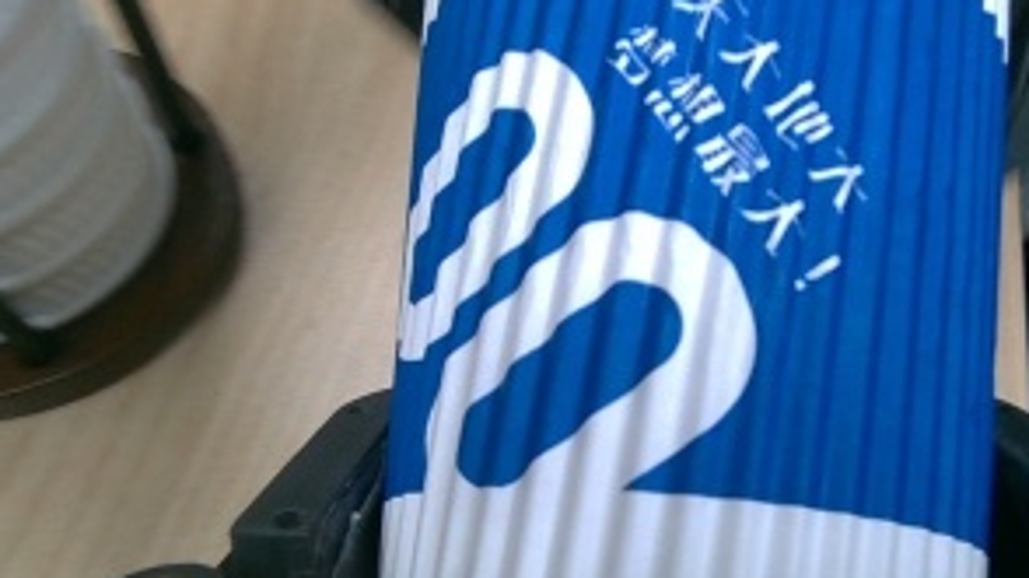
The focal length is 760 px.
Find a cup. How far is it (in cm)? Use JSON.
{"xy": [687, 551], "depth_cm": 5.8}
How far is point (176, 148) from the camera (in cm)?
18.6
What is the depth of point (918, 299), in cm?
6.3
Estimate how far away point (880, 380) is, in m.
0.061
